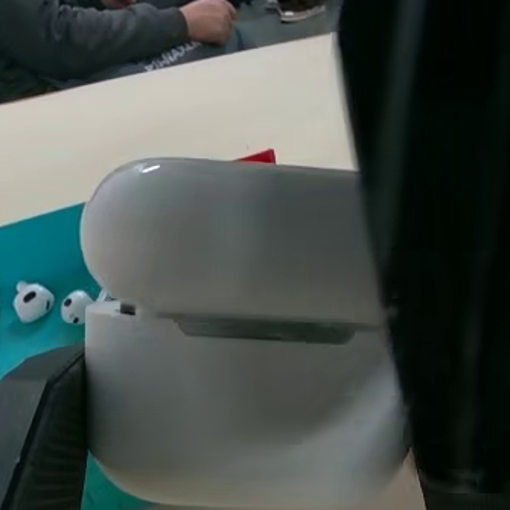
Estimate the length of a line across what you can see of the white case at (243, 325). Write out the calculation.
True size ≈ 4.8 cm
Edge pixels: (237, 161), (251, 506)
Apparent size = √((251 − 237)² + (506 − 161)²) = 345 px
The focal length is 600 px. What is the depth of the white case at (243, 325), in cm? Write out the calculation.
Distance = focal length × true size / apparent size = 600 × 4.8 / 345 = 8.3 cm
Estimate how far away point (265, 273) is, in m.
0.076
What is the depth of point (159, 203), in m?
0.077
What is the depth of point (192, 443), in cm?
8.4
